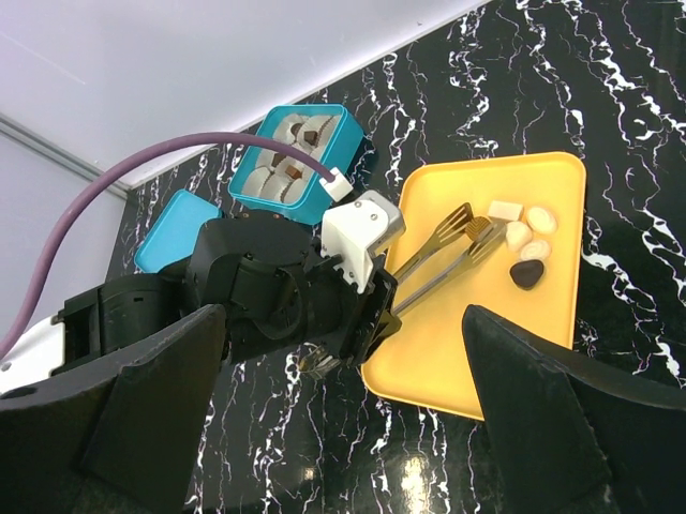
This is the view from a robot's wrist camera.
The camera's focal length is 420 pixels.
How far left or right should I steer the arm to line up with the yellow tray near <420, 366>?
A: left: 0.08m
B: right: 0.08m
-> B
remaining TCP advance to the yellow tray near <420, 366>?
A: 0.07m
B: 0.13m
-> B
